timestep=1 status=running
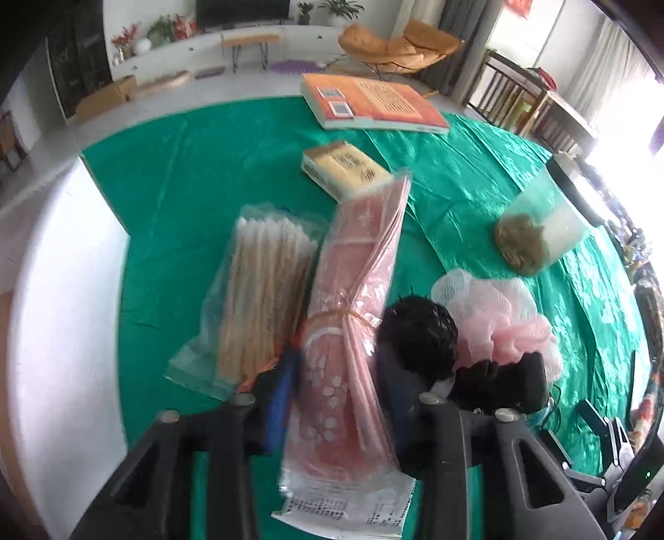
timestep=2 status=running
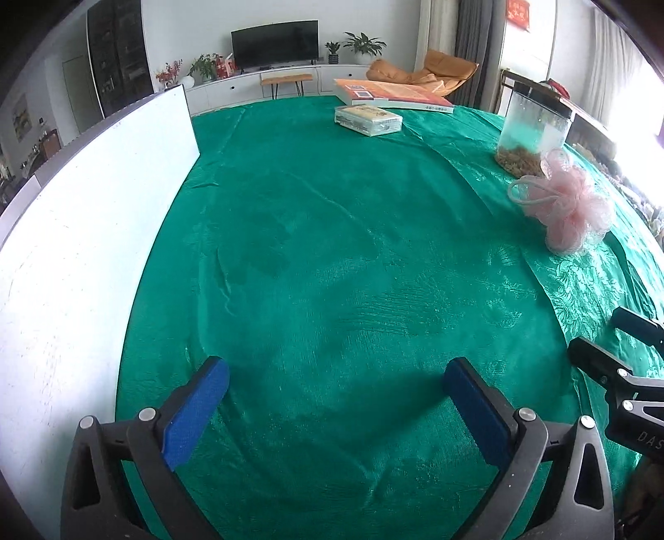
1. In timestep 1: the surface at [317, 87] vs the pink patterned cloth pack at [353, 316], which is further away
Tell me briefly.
That's the surface at [317, 87].
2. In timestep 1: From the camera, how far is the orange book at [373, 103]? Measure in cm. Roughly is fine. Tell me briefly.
Maybe 29 cm.
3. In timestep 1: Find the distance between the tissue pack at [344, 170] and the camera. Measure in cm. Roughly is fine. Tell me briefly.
21 cm.
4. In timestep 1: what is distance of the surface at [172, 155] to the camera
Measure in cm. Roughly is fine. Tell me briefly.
The surface at [172, 155] sits about 22 cm away.
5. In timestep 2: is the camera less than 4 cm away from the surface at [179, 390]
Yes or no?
No.
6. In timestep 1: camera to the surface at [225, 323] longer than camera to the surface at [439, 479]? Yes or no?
Yes.
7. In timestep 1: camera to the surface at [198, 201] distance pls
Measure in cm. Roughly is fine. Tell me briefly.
The surface at [198, 201] sits about 20 cm away.
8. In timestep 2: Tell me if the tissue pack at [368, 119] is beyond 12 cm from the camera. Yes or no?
Yes.
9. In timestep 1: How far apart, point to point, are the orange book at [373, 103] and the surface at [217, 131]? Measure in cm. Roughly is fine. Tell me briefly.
Around 21 cm, point to point.
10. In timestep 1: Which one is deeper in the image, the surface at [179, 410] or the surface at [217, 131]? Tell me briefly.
It would be the surface at [217, 131].
